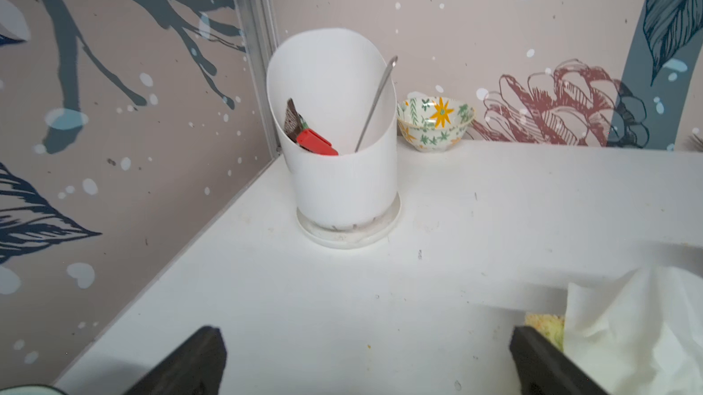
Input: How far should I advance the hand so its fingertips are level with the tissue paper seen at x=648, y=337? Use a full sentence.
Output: Along the gripper's pointing direction, the tissue paper seen at x=648, y=337 lies ahead of the fingertips by 1.4 in.
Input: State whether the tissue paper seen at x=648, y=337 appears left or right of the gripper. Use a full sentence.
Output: In the photo, the tissue paper seen at x=648, y=337 is found to the right of the gripper.
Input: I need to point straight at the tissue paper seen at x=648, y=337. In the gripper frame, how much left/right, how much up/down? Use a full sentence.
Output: To line the gripper up with the tissue paper seen at x=648, y=337 in its own frame, it should move 5.5 in right and 2.0 in down.
